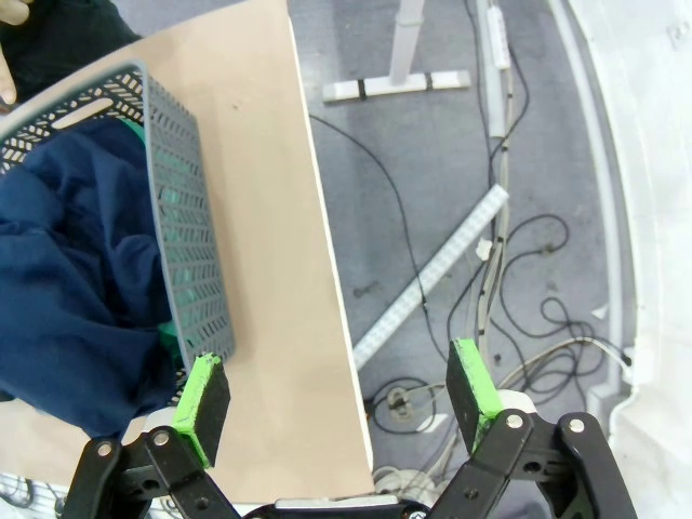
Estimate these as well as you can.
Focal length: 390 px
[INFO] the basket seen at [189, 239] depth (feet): 1.1
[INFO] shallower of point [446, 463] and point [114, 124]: point [114, 124]
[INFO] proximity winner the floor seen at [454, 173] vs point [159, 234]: point [159, 234]
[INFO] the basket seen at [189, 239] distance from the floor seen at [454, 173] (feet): 3.6
